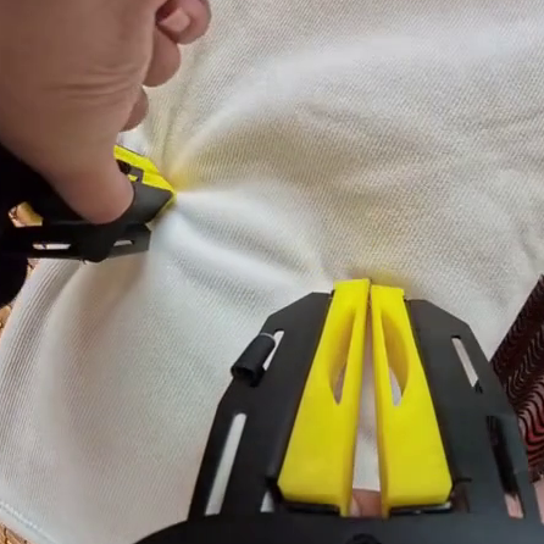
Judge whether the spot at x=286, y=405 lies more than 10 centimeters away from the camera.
No
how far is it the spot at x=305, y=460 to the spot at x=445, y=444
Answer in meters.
Approximately 0.03 meters.
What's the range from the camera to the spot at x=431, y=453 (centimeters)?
Approximately 6 centimeters.
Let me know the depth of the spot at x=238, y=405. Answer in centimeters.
Maybe 8 centimeters.
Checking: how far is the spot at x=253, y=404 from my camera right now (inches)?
3 inches from the camera.
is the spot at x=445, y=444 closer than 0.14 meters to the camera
Yes
